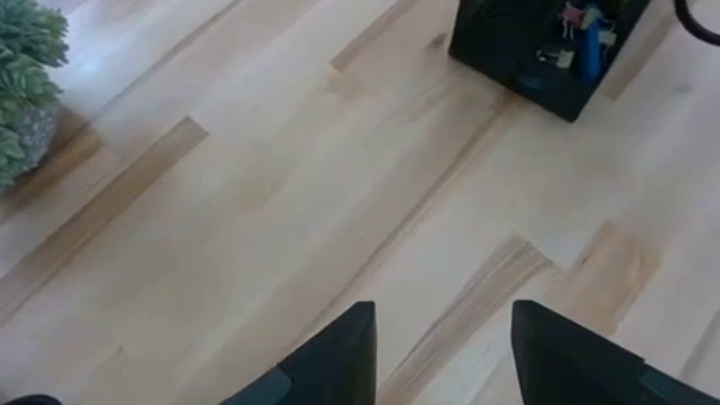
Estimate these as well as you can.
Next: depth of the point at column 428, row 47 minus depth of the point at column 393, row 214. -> 4.9 cm.
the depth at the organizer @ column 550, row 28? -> 36.4 cm.
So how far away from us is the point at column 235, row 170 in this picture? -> 34.3 cm.
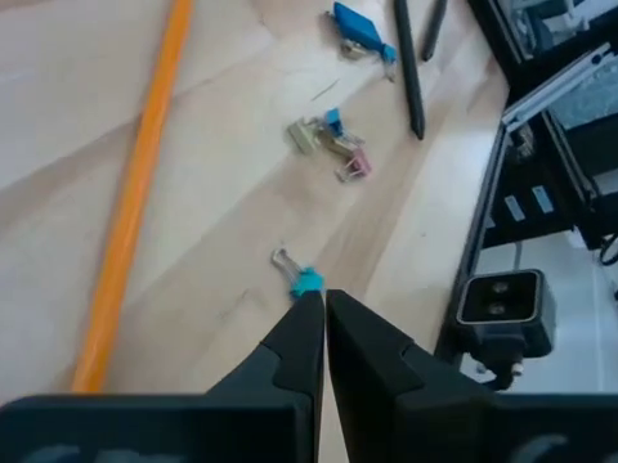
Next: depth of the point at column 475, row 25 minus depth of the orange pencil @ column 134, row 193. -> 39.4 cm.
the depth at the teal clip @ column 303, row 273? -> 17.9 cm.
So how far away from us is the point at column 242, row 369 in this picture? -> 6.5 cm.
